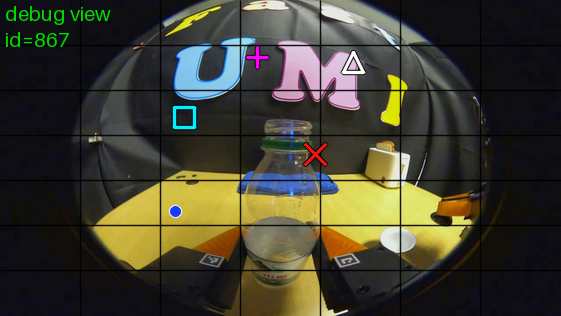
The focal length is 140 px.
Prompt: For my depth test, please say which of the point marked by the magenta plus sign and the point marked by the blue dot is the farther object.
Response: The point marked by the magenta plus sign

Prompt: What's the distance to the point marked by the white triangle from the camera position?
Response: 38.7 cm

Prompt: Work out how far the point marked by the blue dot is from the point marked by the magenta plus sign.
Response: 57.8 cm

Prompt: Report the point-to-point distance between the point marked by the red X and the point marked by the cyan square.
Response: 53.7 cm

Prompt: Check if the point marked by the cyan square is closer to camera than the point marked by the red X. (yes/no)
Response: Yes

